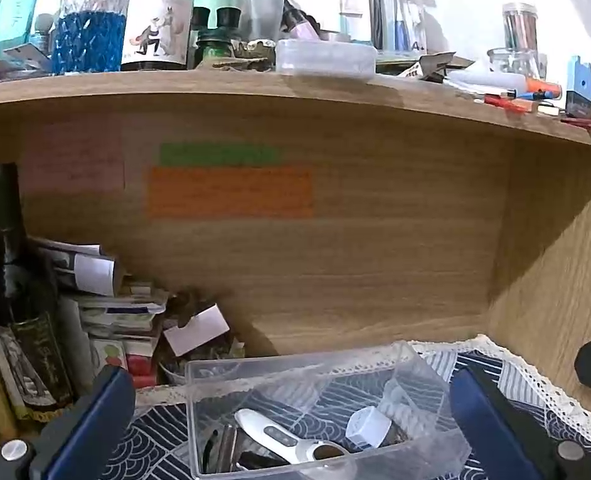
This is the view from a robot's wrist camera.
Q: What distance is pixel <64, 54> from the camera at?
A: Around 225 mm.
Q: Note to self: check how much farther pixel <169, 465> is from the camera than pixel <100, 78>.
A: Around 98 mm.
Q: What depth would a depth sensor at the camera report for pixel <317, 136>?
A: Around 466 mm.
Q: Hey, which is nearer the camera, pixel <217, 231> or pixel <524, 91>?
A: Pixel <524, 91>.
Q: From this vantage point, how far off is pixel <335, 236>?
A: Around 507 mm.
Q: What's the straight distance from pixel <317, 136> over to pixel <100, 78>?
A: Around 299 mm.
